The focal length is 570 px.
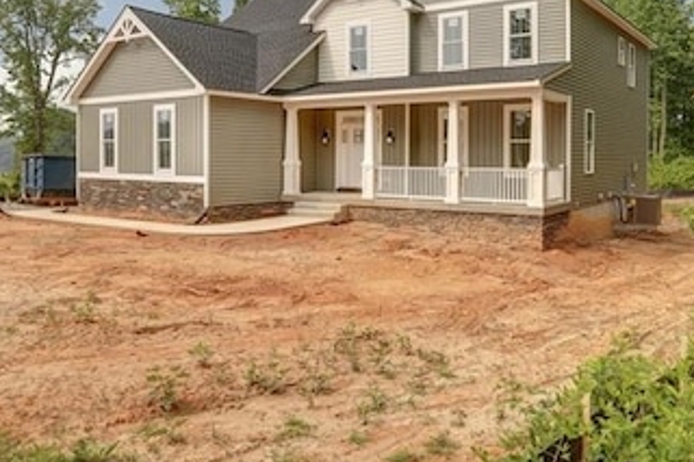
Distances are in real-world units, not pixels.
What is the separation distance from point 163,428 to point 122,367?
4.54ft

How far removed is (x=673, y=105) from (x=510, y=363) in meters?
31.3

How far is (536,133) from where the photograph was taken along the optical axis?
12.1m

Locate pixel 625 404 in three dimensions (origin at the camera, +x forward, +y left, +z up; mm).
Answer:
(3078, -1486, -902)

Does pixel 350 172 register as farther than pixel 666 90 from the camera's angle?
No

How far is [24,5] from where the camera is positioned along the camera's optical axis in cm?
3025

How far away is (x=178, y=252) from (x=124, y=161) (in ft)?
22.4

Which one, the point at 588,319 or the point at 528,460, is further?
the point at 588,319

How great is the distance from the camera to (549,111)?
14.3 m

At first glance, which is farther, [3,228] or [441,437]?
[3,228]

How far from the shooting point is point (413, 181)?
46.5 ft

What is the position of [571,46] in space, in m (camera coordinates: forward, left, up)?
(13.12, -5.46, 4.49)

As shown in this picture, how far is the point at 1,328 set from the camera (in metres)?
6.75

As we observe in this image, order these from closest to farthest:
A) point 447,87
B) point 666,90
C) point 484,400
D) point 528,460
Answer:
point 528,460 < point 484,400 < point 447,87 < point 666,90

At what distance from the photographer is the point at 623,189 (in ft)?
56.6

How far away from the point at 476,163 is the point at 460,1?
435 centimetres

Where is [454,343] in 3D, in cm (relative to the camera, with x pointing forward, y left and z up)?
(650, -122, -122)

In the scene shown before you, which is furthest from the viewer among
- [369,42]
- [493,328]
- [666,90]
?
[666,90]

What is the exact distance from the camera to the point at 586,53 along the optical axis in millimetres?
14167

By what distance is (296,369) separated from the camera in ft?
18.5

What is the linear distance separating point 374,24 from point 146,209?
822cm

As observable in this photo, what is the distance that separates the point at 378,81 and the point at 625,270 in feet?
25.8

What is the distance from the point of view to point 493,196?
12902 mm
